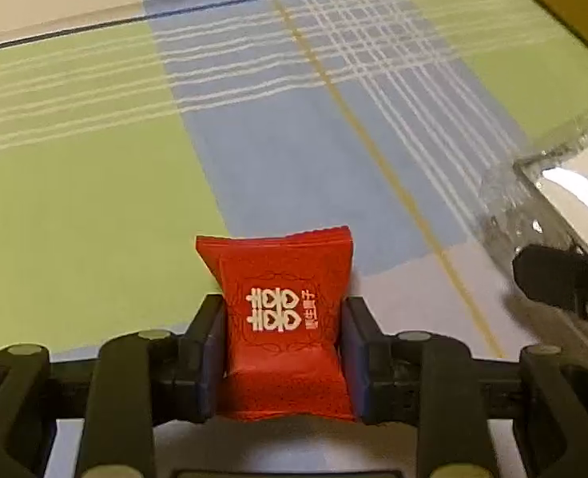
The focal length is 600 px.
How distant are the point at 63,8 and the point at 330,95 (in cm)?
14.9

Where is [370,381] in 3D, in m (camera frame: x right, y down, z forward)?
(0.014, 0.027, 0.109)

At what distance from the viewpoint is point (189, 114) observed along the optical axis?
0.808 feet

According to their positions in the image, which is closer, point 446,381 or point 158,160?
point 446,381

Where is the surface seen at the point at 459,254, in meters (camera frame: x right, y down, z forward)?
(0.062, 0.007, 0.218)

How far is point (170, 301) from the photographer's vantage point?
19.7cm

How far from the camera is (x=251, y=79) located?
26.2cm

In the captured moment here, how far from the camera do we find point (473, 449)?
71 mm

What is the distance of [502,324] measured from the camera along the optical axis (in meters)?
0.203

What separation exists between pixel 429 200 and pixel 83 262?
5.25 inches

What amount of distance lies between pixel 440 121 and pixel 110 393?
21.0cm

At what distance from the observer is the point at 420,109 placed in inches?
10.29

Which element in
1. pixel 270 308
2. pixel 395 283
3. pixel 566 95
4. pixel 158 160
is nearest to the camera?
pixel 270 308

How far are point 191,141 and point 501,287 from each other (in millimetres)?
134

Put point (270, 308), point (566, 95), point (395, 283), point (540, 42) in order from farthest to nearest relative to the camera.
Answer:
1. point (540, 42)
2. point (566, 95)
3. point (395, 283)
4. point (270, 308)

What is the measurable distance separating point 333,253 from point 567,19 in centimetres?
24.6

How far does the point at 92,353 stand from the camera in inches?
7.21

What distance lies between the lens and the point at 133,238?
20.9cm

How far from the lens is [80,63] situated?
0.258m

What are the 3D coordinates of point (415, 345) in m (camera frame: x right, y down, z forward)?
(0.023, 0.020, 0.111)

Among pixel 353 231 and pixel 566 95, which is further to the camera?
pixel 566 95

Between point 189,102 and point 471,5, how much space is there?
179mm

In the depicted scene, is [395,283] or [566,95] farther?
[566,95]
